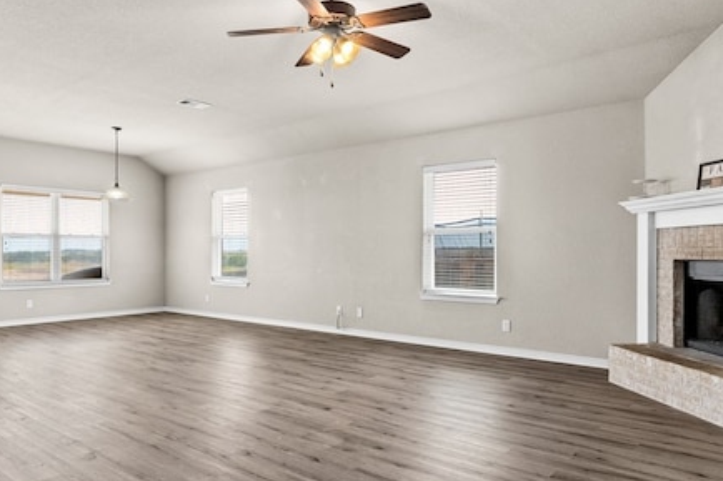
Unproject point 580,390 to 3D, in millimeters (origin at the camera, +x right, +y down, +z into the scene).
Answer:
(1872, 1291, 4474)

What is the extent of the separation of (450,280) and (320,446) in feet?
12.7

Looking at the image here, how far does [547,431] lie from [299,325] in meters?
5.14

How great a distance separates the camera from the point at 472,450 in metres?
3.07

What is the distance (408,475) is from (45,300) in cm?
793

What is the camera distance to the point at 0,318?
25.5 feet

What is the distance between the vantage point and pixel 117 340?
6.72 metres

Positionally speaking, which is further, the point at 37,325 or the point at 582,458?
the point at 37,325

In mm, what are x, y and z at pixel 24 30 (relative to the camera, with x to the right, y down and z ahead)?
(-2713, -1683, 4042)

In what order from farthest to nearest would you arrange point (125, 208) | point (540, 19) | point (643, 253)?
point (125, 208)
point (643, 253)
point (540, 19)

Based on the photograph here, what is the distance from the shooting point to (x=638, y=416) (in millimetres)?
3738

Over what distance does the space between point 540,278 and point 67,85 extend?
18.4 ft

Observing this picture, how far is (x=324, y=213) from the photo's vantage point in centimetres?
779

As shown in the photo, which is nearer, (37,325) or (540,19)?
(540,19)

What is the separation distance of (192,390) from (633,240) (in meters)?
4.49

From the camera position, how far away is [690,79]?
181 inches

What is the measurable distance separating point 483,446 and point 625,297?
9.81ft

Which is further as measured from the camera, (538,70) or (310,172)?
(310,172)

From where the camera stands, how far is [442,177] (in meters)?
6.74

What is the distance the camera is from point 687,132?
15.3 ft

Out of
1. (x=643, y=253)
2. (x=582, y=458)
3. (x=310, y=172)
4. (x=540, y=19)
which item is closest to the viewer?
(x=582, y=458)

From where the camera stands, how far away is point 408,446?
3109 millimetres

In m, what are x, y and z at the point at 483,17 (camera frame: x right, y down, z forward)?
(0.92, -1.69, 3.99)
